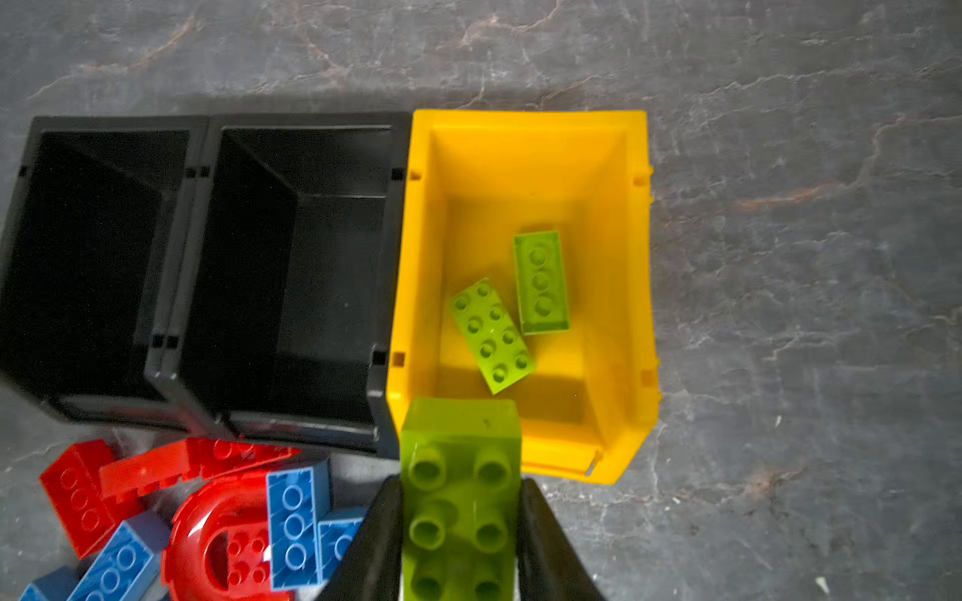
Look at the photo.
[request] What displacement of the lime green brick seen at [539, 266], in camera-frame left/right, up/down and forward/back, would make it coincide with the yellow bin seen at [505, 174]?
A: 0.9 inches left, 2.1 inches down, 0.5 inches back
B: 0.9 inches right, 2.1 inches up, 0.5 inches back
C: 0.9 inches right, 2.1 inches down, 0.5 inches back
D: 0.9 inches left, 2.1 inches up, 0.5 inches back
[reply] D
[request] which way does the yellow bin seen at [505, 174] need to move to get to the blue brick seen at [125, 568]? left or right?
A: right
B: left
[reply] B
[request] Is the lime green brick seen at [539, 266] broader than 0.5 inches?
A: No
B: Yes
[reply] B
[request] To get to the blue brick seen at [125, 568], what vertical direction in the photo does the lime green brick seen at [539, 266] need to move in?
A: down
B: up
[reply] A
